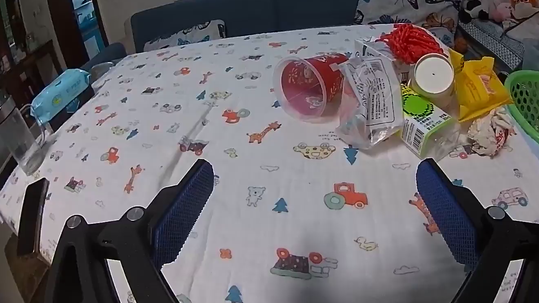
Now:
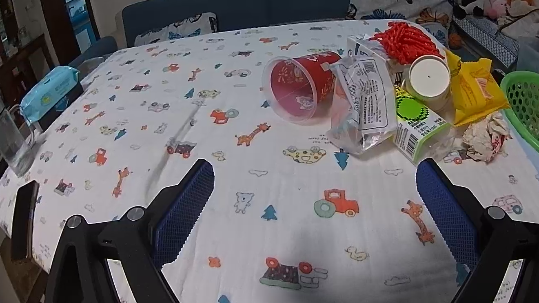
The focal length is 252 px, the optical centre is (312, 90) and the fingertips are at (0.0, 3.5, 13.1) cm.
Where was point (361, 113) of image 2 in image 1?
[369, 110]
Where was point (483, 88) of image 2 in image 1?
[486, 84]
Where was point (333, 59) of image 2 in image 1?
[341, 60]
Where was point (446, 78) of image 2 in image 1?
[450, 76]
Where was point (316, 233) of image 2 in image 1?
[326, 224]
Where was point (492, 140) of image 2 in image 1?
[496, 134]
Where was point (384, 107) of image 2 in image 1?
[390, 103]
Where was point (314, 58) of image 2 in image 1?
[323, 58]
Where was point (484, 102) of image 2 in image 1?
[487, 98]
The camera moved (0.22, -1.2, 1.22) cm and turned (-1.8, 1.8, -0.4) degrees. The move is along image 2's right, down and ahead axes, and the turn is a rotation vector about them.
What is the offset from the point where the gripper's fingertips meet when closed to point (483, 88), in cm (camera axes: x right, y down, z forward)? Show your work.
In image 1: (486, 84)
Lens distortion: noticeable, but triangulation still works here
Without the rotation = (486, 84) rotated by (1.8, -1.8, 0.4) degrees = (475, 77)
Shift in y = 77 - 88 = -11 px
Pixels from centre = 77 - 90 = -13 px
Depth = (focal length * move down - pixels from centre * move ahead) / shift = (252 * (-1.2) - (-13) * 1.22) / (-11) = (-302.4 - (-15.86)) / (-11) = -286.54 / (-11) = 26.0 cm
Right of the camera ~ 21.1 cm
Down from the camera ~ -0.3 cm
From the fingertips = (right, down, depth) - fingertips = (21.1, -0.3, 26.0) - (0.0, 3.5, 13.1) = (21.1, -3.8, 12.9) cm
Between the fingers? no
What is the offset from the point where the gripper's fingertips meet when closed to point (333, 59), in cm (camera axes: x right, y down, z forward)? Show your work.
In image 1: (341, 60)
Lens distortion: small
Without the rotation = (341, 60) rotated by (1.8, -1.8, 0.4) degrees = (333, 52)
Shift in y = 52 - 59 = -7 px, too small to triangulate
Estimated depth ~ 37.5 cm
Right of the camera = (x - centre x) * depth / focal length = (333 - 312) * 37.5 / 252 = 3.1 cm
Down from the camera = (y - centre y) * depth / focal length = (59 - 90) * 37.5 / 252 = -4.6 cm
From the fingertips = (right, down, depth) - fingertips = (3.1, -4.6, 37.5) - (0.0, 3.5, 13.1) = (3.1, -8.1, 24.4) cm
Between the fingers? no
